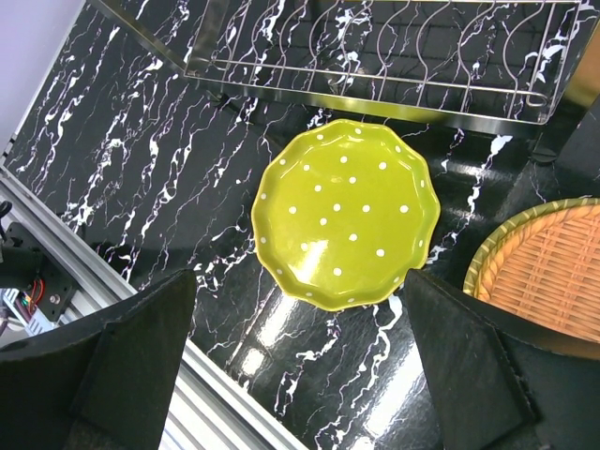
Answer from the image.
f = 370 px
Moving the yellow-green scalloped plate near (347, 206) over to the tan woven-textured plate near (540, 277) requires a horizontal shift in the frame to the right.
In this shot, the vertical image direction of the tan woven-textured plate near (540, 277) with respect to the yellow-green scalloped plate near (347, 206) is down.
